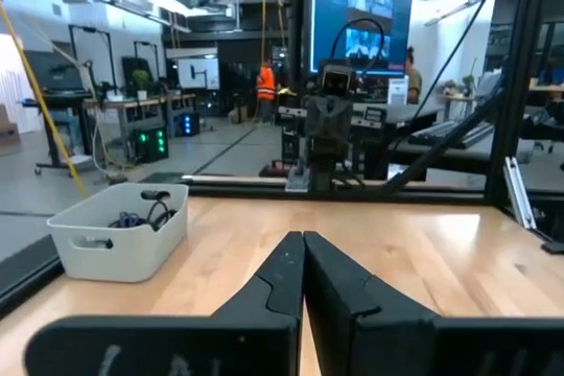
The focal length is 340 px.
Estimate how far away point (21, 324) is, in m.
0.374
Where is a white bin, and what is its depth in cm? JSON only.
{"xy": [128, 262], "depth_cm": 43.2}
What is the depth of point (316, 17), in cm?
106.7
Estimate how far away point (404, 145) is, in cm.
100.9
